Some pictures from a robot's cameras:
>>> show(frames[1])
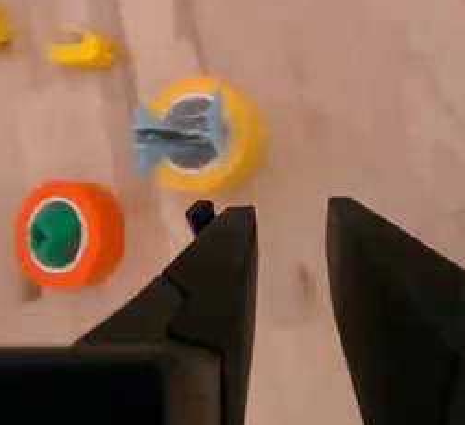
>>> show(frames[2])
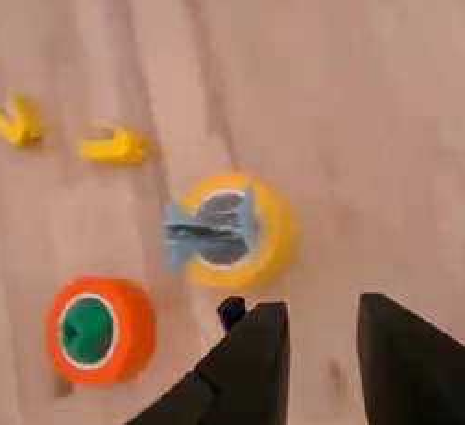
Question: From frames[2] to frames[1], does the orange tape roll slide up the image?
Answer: Yes

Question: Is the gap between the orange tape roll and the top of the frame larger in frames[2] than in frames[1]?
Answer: Yes

